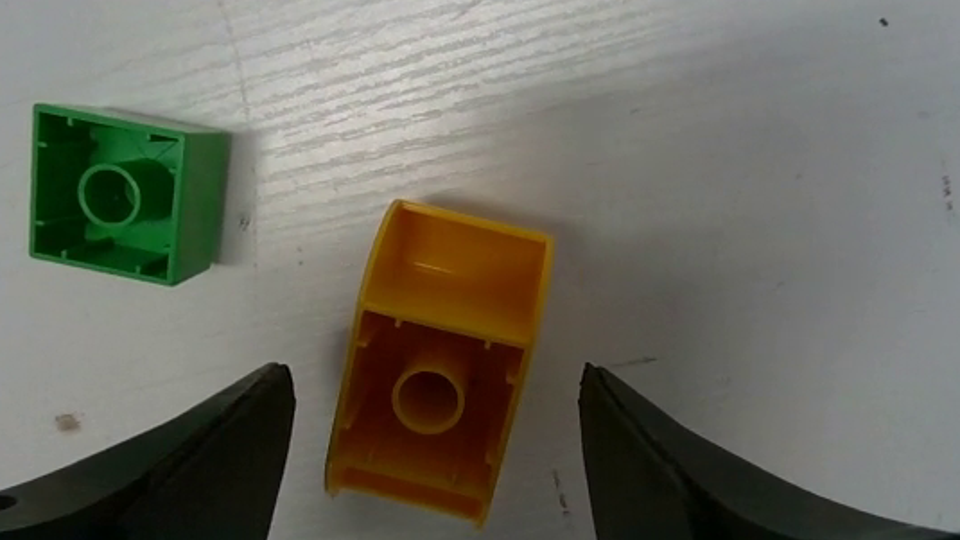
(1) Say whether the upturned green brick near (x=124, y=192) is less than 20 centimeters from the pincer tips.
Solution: yes
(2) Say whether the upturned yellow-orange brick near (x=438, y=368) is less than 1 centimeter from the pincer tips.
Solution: no
